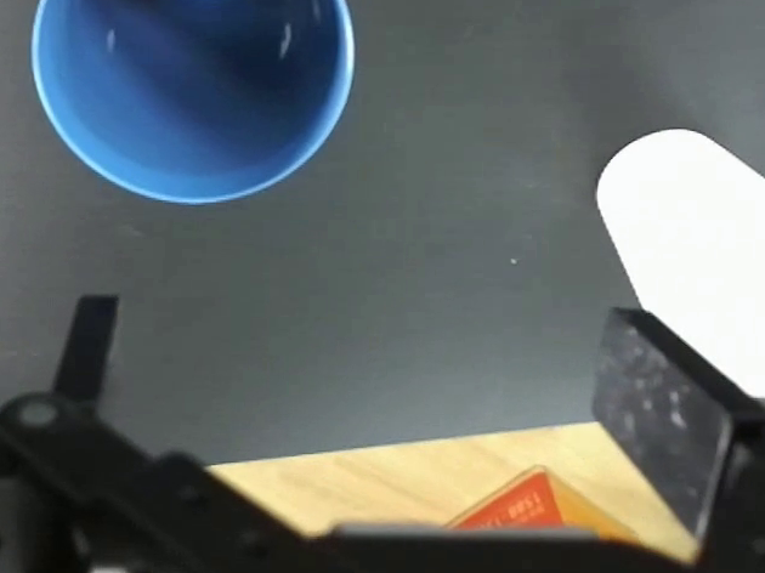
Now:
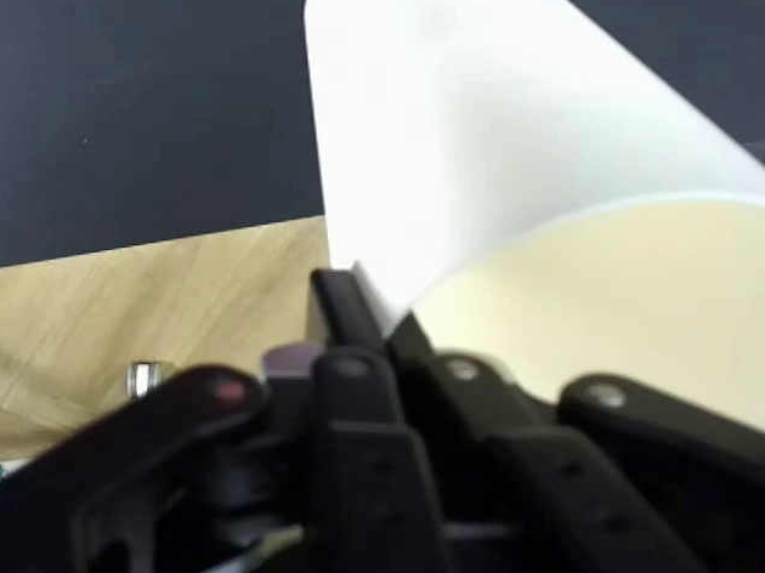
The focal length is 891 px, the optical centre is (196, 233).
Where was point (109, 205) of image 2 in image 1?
hidden
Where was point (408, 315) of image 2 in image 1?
moved
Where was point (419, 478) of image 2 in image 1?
on the gripper
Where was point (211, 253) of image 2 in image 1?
hidden
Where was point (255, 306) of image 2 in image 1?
hidden
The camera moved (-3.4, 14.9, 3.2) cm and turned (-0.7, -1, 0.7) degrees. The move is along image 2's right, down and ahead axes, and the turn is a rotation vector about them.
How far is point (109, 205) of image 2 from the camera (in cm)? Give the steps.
In image 1: hidden, so can't triangulate
Depth ≈ 54.3 cm
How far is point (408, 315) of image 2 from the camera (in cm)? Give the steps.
In image 1: it moved, so can't triangulate
Depth ≈ 14.7 cm
